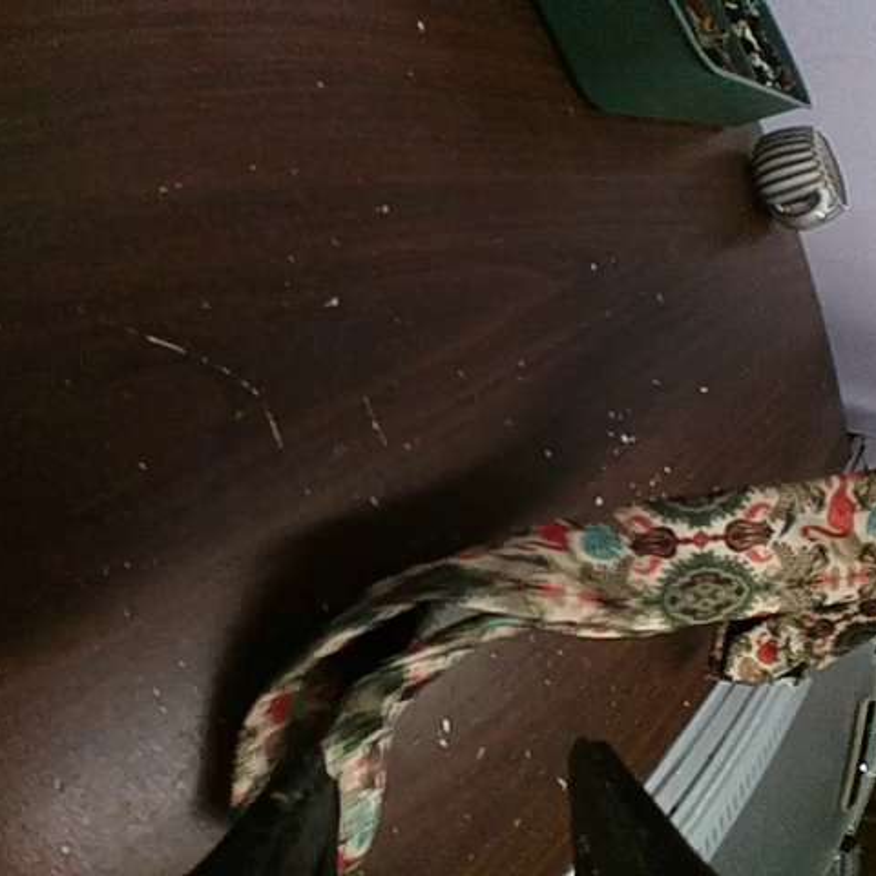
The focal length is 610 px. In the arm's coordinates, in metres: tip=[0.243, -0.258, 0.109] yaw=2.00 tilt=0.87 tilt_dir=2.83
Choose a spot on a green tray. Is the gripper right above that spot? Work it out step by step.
Green tray: pixel (636, 59)
Spot straight below the gripper: (249, 670)
Gap right in the picture ≈ 0.166 m
Gap up in the picture ≈ 0.296 m
Picture right, in the arm's axes = (cos(yaw), sin(yaw)) = (cos(2.00), sin(2.00)) = (-0.416, 0.909)
Picture up, in the arm's axes = (-sin(yaw), cos(yaw)) = (-0.909, -0.416)
Move = gap right × picture right + gap up × picture up = 0.166 × (-0.416, 0.909) + 0.296 × (-0.909, -0.416) = (-0.338, 0.028) m
Target = tip + move = (0.243, -0.258) + (-0.338, 0.028) = (-0.095, -0.230) m
Length of the move = √((-0.338)² + 0.028²) = 0.339 m
Lined up (within 0.02 m)? 0.339 ≥ 0.02, so no
